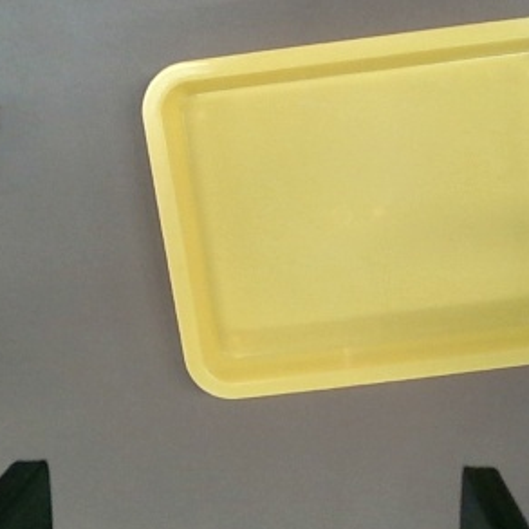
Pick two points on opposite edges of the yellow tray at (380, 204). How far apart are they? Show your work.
Real span ≈ 26.4 cm
Edges: (363, 40), (407, 379)
Span in pixels = √((407 − 363)² + (379 − 40)²) = 342 px
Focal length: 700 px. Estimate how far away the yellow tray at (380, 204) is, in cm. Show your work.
Depth = focal length × real span / span in pixels = 700 × 26.4 / 342 = 54.0 cm
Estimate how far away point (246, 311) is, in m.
0.573
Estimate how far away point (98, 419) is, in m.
0.595
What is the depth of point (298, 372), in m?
0.563
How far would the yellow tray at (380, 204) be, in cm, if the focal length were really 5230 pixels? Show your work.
Depth = focal length × real span / span in pixels = 5230 × 26.4 / 342 = 403.7 cm
